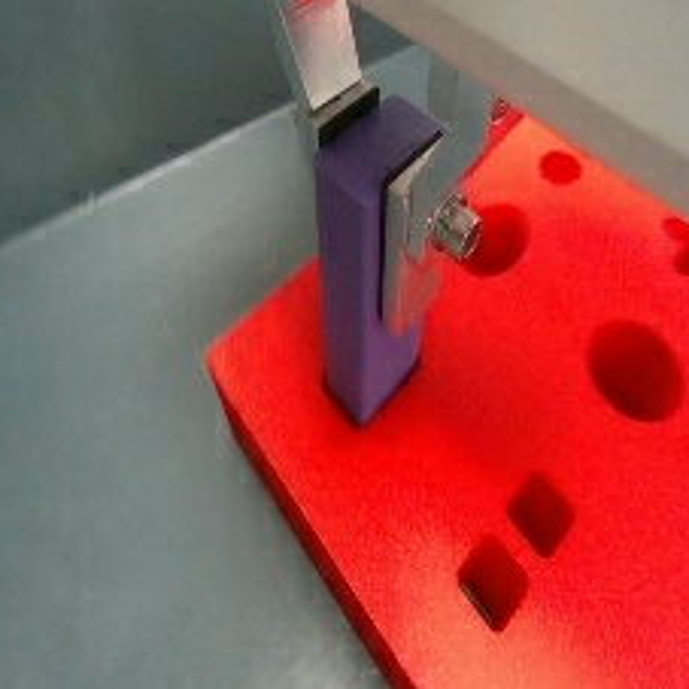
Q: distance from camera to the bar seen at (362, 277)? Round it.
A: 14 cm.
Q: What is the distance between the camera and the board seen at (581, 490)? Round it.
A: 15 cm.
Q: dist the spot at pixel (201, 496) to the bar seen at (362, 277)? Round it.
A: Roughly 12 cm in a straight line.
